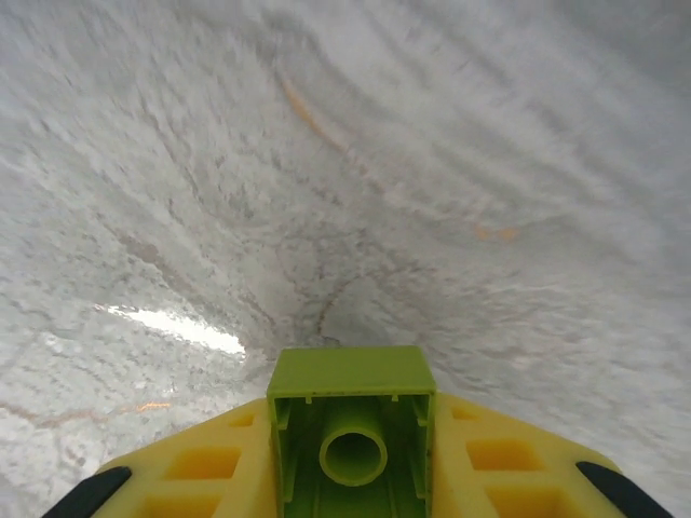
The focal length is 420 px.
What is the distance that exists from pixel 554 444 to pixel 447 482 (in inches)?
0.75

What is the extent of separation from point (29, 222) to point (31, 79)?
0.119ft

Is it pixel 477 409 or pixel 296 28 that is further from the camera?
pixel 296 28

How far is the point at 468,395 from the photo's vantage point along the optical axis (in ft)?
0.409

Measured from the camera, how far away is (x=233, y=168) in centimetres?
11.1

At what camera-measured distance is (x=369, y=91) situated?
0.356 feet

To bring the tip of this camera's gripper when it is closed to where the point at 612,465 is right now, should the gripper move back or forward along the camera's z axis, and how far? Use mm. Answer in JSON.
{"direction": "back", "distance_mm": 29}

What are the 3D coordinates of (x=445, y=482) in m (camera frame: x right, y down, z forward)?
(0.016, 0.036, 0.068)

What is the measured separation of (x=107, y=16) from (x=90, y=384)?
3.86 inches

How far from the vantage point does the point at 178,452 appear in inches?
2.78

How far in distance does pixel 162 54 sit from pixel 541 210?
10.8 cm

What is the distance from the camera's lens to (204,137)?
10.9 centimetres

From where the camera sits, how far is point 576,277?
12.0cm

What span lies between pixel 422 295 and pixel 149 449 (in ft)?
0.250

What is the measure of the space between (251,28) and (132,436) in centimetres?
11.8

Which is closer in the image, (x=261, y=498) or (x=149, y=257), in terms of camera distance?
(x=261, y=498)

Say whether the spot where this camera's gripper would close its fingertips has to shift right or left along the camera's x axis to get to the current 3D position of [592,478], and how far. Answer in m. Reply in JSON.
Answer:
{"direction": "right", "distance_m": 0.034}

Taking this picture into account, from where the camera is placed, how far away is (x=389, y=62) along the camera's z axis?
0.353 ft

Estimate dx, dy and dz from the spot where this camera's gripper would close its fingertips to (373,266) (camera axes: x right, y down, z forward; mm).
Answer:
(6, -34, 23)

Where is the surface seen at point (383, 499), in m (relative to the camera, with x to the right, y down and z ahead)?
(0.008, 0.050, 0.087)

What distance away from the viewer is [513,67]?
10.9 cm

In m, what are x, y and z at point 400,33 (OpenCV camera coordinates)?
(0.013, -0.057, 0.107)

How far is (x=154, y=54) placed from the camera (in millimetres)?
105

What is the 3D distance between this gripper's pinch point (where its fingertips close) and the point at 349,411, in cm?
1.0

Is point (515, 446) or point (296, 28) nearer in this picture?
point (515, 446)
